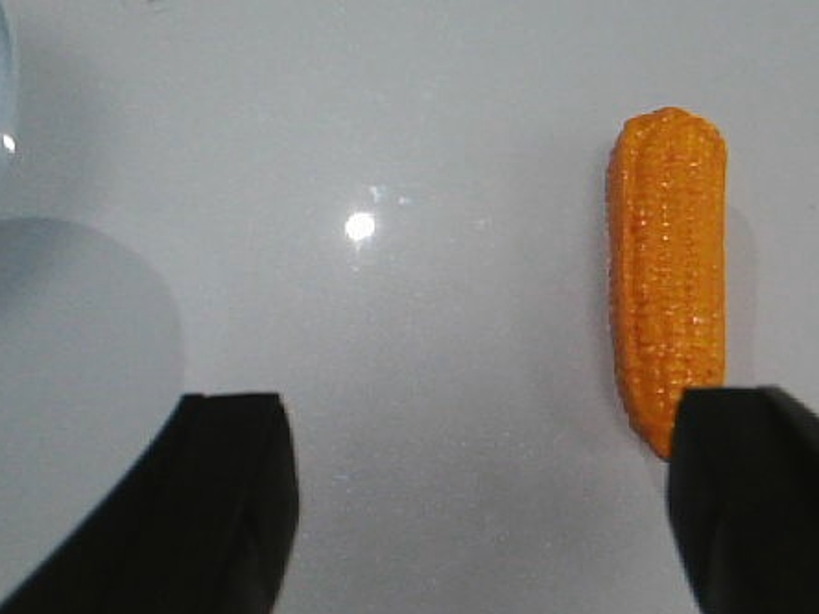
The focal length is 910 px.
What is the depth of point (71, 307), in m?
0.389
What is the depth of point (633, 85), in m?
0.417
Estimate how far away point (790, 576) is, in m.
0.083
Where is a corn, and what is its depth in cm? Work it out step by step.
Position in the image: (668, 170)
Edges: (664, 458), (667, 109)
Apparent size = sqrt((667 - 664)^2 + (458 - 109)^2) = 349 px
Actual size ≈ 13.3 cm
Depth = focal length * actual size / apparent size = 910 * 13.3 / 349 = 34.7 cm
